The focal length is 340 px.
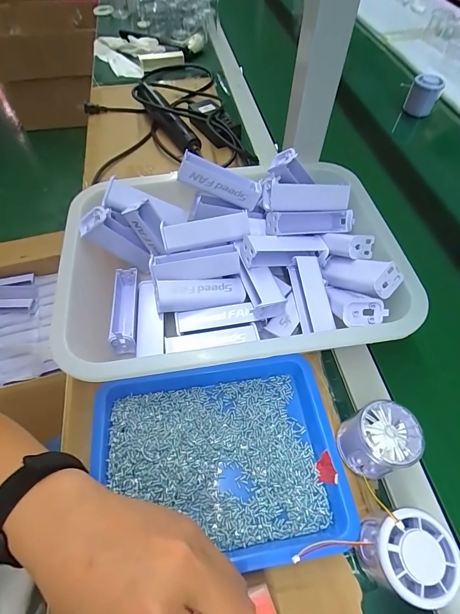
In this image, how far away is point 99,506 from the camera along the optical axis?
0.763 feet

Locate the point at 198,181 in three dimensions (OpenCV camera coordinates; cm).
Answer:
(-3.7, -15.0, 40.7)

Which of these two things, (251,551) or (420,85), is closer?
(251,551)

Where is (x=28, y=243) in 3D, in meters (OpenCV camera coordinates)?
(-0.551, -0.174, 0.930)

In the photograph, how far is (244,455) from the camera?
325 millimetres

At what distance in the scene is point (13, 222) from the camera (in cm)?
182.1

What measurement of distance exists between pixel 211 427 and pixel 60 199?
1732 mm

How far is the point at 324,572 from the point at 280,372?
0.569 feet

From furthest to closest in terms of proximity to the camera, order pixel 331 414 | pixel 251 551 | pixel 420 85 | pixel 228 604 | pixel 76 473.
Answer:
pixel 420 85 > pixel 331 414 > pixel 251 551 > pixel 76 473 > pixel 228 604

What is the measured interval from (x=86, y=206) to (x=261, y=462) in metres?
0.327

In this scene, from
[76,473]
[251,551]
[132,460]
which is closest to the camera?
[76,473]

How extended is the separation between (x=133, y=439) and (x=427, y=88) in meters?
0.783

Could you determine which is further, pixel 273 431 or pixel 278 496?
pixel 273 431

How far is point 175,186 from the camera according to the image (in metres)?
0.418

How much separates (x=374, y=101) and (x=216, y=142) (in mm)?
621

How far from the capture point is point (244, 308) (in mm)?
394

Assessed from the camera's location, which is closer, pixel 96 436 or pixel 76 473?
pixel 76 473

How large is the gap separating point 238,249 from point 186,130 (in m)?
0.298

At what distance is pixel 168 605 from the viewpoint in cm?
16.6

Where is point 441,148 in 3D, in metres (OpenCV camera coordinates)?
(0.677, -0.506, 1.088)

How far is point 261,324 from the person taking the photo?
38.7 cm

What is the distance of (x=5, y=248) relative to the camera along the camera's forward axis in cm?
91.8

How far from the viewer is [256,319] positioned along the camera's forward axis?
38.1cm
